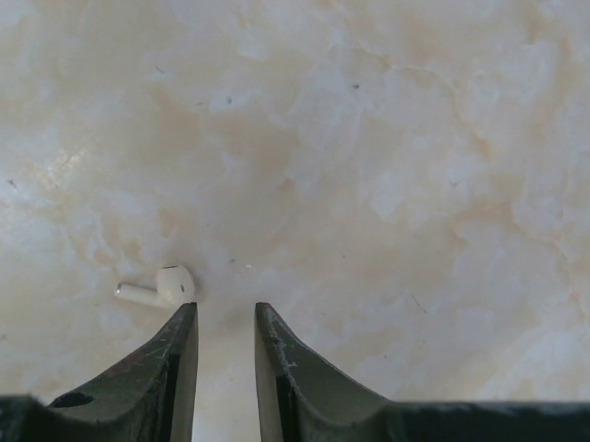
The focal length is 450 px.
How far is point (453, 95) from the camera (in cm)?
19.8
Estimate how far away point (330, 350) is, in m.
0.21
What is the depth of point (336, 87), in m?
0.19
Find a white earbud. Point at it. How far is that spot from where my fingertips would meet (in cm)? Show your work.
Where the fingertips would meet: pixel (226, 312), depth ≈ 14.9 cm
White earbud: pixel (172, 294), depth ≈ 19.0 cm
Forward = object depth − fingertip depth = 19.0 − 14.9 = 4.1 cm
Right of the fingertips ≈ -2.4 cm
Down from the fingertips ≈ -0.2 cm
Straight-line distance = √(forward² + right² + down²) = √(4.1² + (-2.4)² + (-0.2)²) = 4.8 cm
